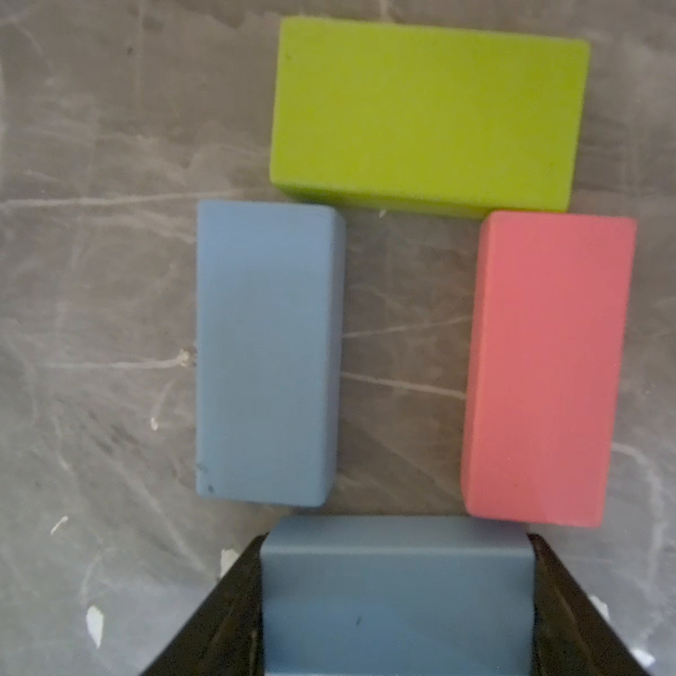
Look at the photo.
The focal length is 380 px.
**Question:** With y measured upward from the image's bottom edge, is the y of the green block near (x=426, y=114) greater than the y of the pink block near (x=550, y=369)? Return JSON.
**Answer:** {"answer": "yes"}

**Question:** Viewed from the camera, which direction does the green block near (x=426, y=114) move if it trades places with the light blue block near (x=268, y=353): right or left? Return JSON.
**Answer:** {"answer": "left"}

**Question:** Suppose a robot must pull the pink block near (x=550, y=369), not push it, so it lines up with the image centre. Which side of the pink block near (x=550, y=369) should the gripper hold, right or left? Return JSON.
**Answer:** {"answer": "left"}

**Question:** If the photo were flipped vertically, which side would the pink block near (x=550, y=369) be on, right or left? Return JSON.
**Answer:** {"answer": "right"}

**Question:** If each object's y is its pixel distance from the top edge of the image, which is farther from zero, the pink block near (x=550, y=369) or the green block near (x=426, y=114)? Return JSON.
**Answer:** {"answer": "the pink block"}

**Question:** Compared with the green block near (x=426, y=114), which side edge of the frame is the light blue block near (x=268, y=353) farther from, right or left? Return JSON.
**Answer:** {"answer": "right"}

